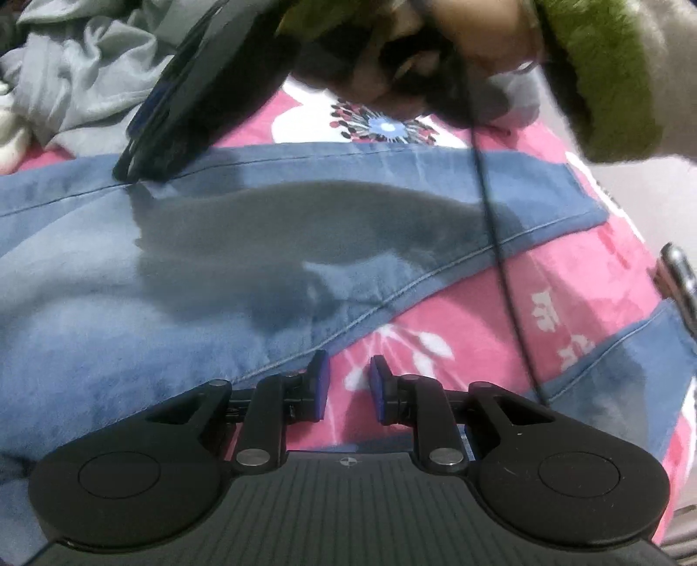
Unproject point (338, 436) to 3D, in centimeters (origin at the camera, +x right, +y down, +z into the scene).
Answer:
(-0.5, 6.4, 13.0)

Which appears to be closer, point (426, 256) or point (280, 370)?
point (280, 370)

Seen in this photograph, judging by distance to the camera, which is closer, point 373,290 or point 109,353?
point 109,353

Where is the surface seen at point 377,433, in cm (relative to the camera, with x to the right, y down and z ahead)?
(1.2, 6.5, 13.4)

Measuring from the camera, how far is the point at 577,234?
0.308m

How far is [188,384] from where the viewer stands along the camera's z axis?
120mm

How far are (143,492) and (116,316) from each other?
113 mm

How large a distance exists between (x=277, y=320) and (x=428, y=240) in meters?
0.114

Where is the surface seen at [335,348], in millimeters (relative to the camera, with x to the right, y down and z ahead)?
(-7, 29, 152)

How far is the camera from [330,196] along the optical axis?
208 mm

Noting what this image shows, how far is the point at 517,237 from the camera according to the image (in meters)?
0.250

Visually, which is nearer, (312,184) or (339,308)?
(339,308)

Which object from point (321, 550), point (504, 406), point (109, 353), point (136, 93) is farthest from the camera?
point (136, 93)

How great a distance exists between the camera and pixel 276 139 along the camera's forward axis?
0.234m

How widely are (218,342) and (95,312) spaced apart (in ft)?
0.222

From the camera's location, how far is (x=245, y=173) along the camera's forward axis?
19.9cm

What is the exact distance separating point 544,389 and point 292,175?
216 millimetres

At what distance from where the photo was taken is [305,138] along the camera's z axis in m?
0.246

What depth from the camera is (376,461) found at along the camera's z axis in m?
0.061

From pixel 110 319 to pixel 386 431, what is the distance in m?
0.140

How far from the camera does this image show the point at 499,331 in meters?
0.188

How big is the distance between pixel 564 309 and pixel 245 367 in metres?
0.236

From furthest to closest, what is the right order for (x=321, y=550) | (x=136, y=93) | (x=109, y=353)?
(x=136, y=93) > (x=109, y=353) > (x=321, y=550)
